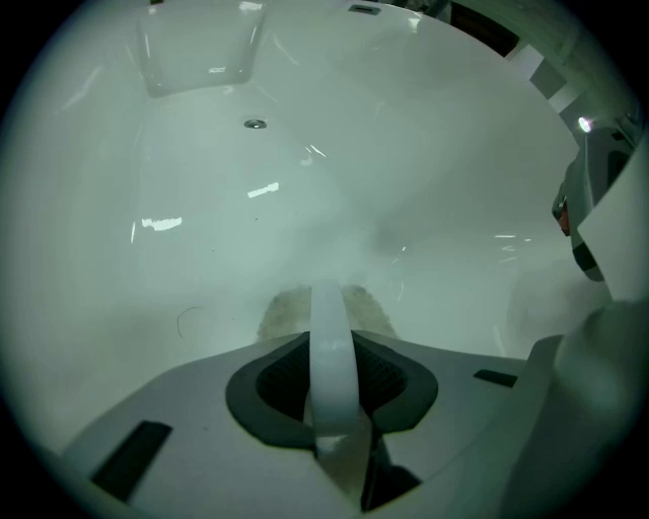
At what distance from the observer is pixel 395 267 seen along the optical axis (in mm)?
257

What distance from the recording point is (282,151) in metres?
0.31

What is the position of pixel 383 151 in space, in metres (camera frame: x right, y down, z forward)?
(0.112, -0.205, 0.248)

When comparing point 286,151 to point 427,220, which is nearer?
point 427,220

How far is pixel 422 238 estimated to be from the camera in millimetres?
246

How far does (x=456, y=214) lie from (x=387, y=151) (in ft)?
0.55

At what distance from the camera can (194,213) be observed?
0.20m

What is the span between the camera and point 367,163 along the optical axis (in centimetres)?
27.0

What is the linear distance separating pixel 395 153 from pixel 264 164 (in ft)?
0.87

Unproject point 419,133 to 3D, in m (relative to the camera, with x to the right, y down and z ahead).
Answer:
(0.168, -0.225, 0.203)

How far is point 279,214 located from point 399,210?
214 millimetres

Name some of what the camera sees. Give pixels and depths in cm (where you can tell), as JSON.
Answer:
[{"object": "close-up cloth", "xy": [283, 308]}, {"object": "bathtub", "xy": [203, 218], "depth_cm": 20.0}]

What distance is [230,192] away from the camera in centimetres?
23.4

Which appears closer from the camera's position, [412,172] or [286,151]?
[412,172]

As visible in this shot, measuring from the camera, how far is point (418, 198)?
23.8cm

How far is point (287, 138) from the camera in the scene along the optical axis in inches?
13.42

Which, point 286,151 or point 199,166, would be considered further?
point 286,151

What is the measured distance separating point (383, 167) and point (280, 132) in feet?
1.01
